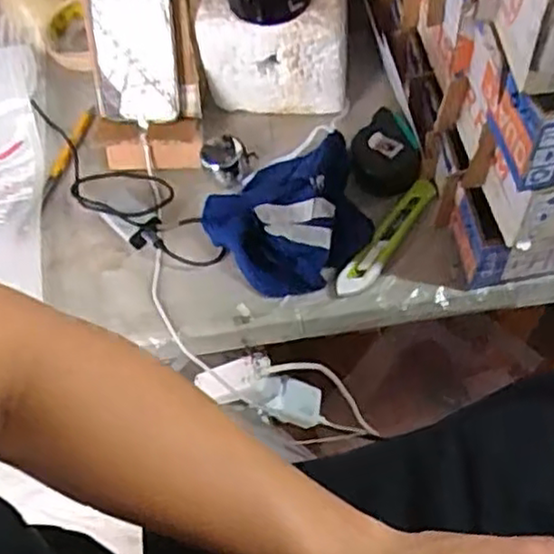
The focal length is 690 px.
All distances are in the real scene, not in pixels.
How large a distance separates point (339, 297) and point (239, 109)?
0.863ft

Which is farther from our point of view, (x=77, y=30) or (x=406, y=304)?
(x=77, y=30)

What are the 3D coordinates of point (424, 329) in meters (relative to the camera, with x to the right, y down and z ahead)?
(0.326, 0.116, 1.490)

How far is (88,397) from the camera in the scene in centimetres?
32.6

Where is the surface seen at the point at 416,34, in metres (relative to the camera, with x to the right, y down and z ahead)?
(0.144, -0.239, 0.725)

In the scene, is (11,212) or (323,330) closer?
(323,330)

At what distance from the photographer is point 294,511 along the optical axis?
0.34 m

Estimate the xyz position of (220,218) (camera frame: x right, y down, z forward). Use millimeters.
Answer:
(-54, -55, 720)

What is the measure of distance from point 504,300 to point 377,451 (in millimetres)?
273

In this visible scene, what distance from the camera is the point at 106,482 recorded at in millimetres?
342

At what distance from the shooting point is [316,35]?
70.6 cm

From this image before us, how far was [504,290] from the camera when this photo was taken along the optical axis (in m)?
0.66

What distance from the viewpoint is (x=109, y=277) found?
2.379 ft

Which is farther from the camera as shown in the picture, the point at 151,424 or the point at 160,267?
the point at 160,267

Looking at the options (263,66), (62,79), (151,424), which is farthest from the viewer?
(62,79)

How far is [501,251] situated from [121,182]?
414 mm

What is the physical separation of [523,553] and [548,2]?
304 mm

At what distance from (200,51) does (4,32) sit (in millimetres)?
337

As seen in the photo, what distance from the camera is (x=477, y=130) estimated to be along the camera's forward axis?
60.5cm

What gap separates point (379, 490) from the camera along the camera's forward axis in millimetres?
422

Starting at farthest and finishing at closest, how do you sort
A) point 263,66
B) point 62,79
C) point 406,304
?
point 62,79
point 263,66
point 406,304

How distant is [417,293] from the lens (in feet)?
2.20

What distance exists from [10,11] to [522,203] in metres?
0.69
